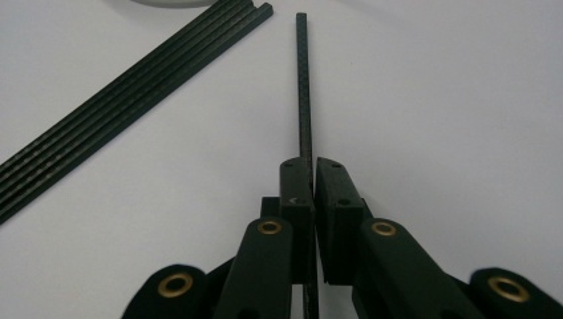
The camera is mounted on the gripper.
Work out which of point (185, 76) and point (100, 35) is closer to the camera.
point (185, 76)
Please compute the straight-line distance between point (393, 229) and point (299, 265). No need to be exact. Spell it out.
three centimetres
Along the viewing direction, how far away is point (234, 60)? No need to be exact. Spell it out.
sixteen centimetres
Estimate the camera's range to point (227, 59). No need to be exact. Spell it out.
sixteen centimetres
